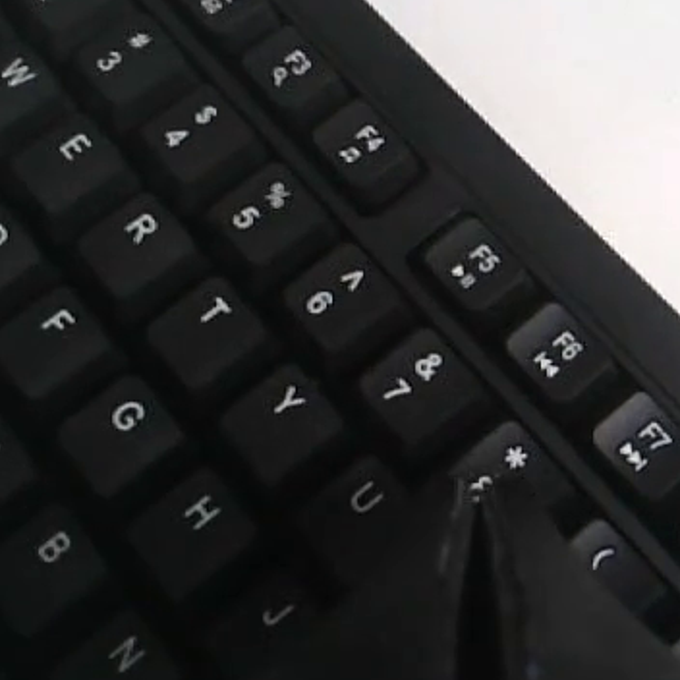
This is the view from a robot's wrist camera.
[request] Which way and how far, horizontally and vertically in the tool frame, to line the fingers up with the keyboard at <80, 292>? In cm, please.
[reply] left 6.1 cm, up 2.6 cm
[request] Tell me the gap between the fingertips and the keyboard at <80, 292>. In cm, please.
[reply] 7.9 cm
